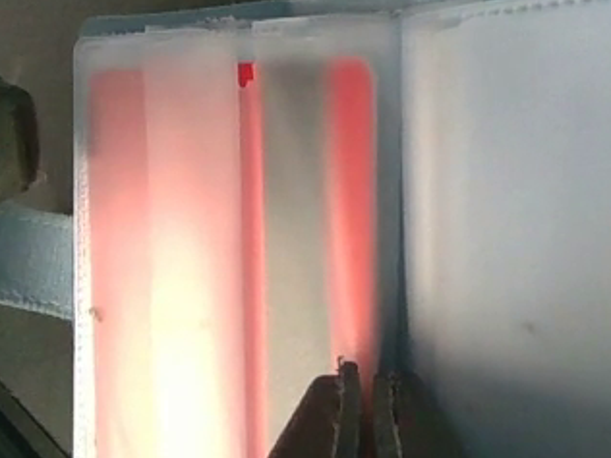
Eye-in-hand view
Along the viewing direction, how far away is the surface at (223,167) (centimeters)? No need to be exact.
10 cm
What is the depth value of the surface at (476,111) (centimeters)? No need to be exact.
9 cm
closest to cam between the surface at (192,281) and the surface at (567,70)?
the surface at (567,70)
